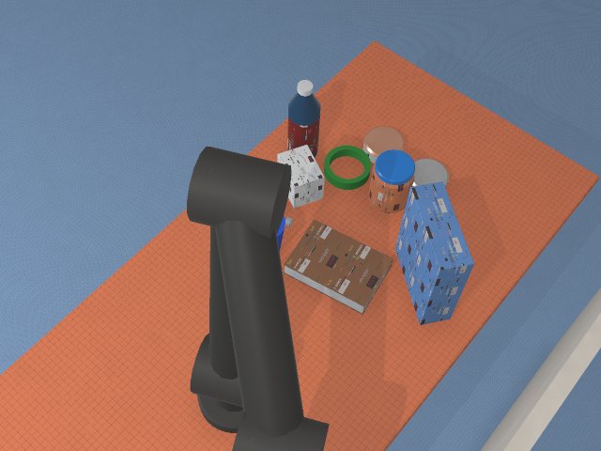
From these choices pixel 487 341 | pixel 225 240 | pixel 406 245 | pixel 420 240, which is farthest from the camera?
pixel 487 341

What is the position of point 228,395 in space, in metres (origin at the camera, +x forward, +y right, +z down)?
(1.216, -0.113, 0.267)

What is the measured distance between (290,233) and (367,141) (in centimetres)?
26.4

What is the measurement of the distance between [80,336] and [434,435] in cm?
106.8

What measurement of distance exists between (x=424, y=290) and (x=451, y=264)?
0.120m

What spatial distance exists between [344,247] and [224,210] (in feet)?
1.880

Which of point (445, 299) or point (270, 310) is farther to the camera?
point (445, 299)

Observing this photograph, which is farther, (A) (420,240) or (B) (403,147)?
(B) (403,147)

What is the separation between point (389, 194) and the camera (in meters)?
1.510

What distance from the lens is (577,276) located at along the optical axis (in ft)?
7.660

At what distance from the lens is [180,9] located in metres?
2.901

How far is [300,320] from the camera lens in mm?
1442

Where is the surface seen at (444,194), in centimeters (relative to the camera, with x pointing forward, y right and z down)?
(133.8, 25.0, -5.5)

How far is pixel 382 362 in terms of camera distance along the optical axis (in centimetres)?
140.3

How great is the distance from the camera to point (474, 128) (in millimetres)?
1694

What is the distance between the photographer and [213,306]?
110.9 centimetres

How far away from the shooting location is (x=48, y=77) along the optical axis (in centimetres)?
271.0

